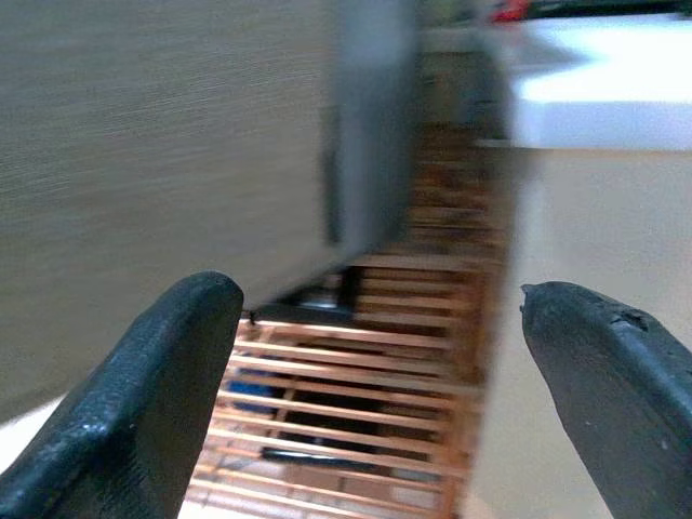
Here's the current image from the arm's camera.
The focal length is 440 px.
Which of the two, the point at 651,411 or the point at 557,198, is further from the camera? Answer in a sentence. The point at 557,198 is the farther one.
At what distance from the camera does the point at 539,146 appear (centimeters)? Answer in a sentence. I'd say 31.7cm.
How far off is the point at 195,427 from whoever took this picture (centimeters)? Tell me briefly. About 7.8cm.
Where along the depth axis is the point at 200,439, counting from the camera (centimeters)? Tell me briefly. Roughly 8.2cm.
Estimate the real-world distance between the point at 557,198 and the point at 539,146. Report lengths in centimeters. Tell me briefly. roughly 4.9cm
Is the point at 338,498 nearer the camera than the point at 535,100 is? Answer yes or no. no
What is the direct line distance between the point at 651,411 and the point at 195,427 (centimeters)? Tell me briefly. ~7.3cm
